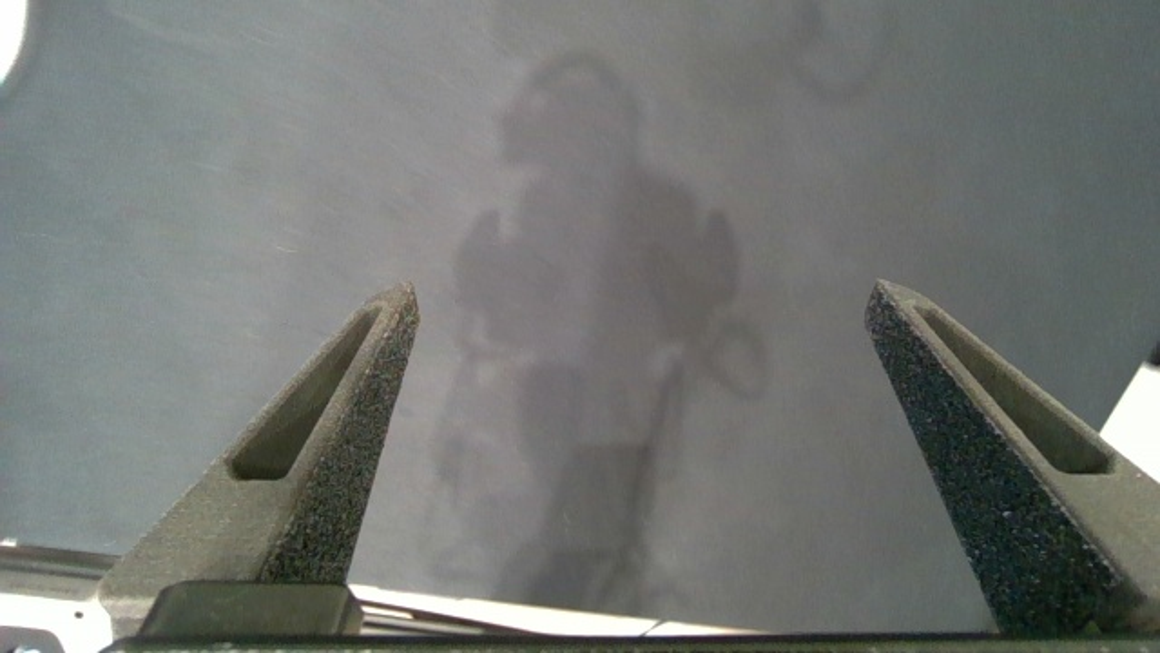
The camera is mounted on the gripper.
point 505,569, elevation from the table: 0.0 centimeters
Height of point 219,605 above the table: 22.4 centimeters
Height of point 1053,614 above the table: 21.8 centimeters
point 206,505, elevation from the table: 21.0 centimeters
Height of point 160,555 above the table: 21.7 centimeters
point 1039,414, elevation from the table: 19.6 centimeters
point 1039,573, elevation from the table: 21.5 centimeters
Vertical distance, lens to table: 27.2 centimeters
